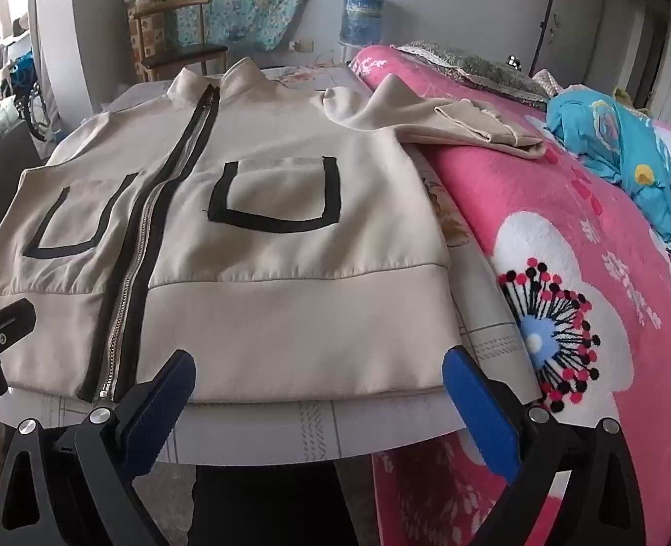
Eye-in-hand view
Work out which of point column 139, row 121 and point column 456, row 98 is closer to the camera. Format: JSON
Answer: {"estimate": "point column 139, row 121"}
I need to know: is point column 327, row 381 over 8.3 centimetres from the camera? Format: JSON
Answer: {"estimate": true}
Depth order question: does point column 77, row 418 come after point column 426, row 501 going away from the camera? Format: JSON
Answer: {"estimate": false}
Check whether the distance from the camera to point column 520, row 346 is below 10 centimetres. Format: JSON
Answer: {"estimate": false}
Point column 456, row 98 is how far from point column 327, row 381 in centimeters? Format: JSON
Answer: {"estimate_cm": 54.9}
